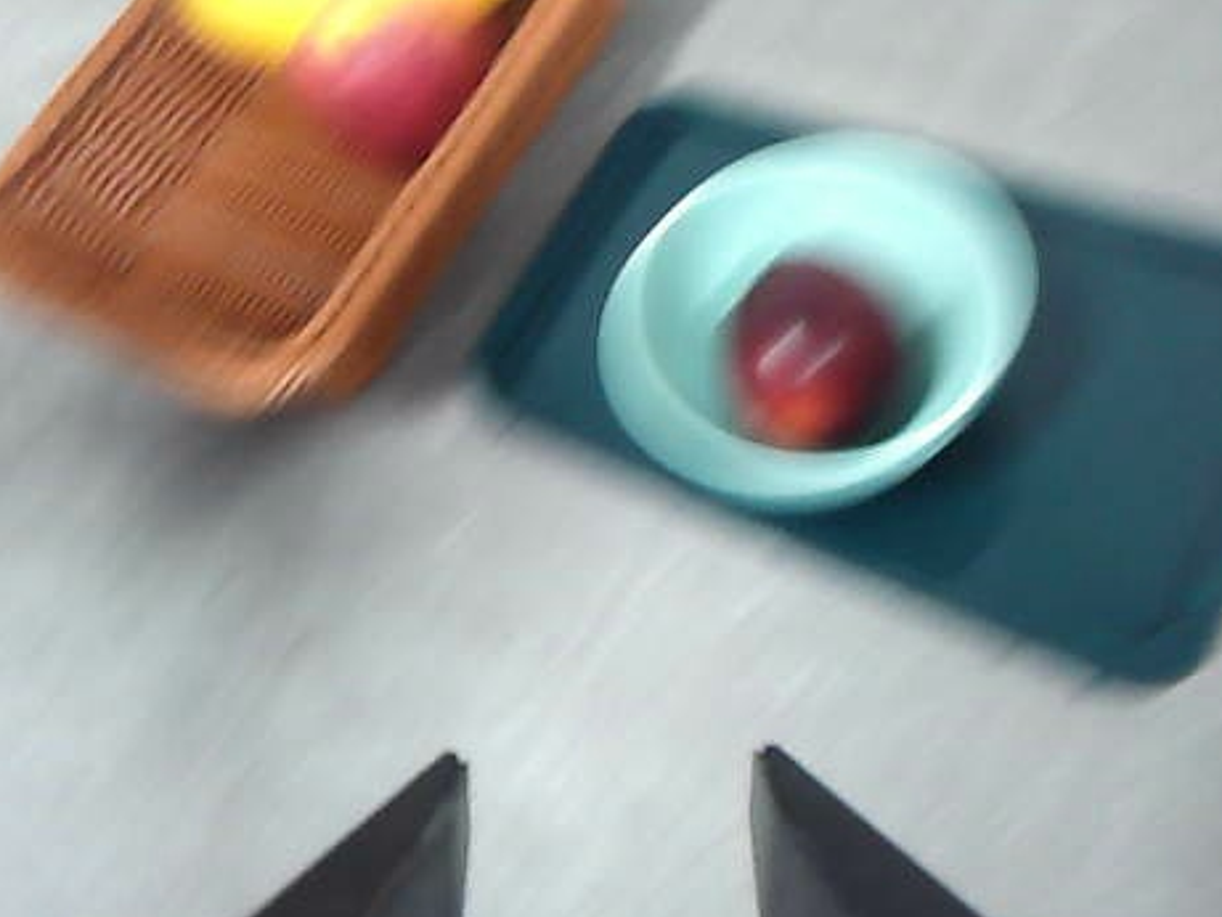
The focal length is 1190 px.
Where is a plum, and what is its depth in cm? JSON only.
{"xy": [815, 353], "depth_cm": 35.9}
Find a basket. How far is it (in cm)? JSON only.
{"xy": [173, 213], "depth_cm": 52.3}
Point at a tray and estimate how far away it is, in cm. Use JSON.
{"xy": [1088, 520], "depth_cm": 37.1}
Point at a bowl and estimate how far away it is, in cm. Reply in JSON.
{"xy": [897, 213], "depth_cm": 39.5}
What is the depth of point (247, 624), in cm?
43.6
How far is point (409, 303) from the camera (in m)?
0.467
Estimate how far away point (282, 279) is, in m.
0.494
